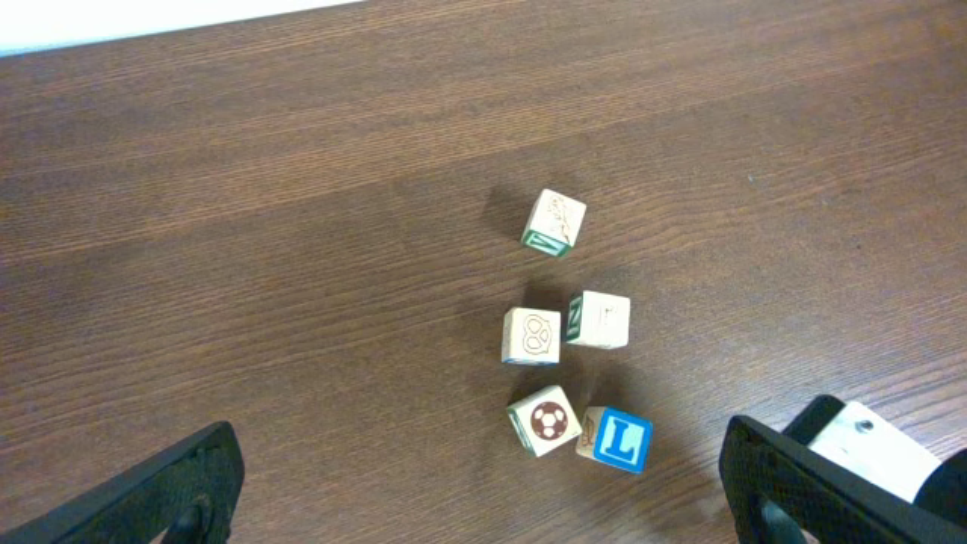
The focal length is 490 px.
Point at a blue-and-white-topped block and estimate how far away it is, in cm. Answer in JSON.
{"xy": [615, 431], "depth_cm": 28.3}
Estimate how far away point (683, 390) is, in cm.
32.7
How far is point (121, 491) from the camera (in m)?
0.07
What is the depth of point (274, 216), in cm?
32.0
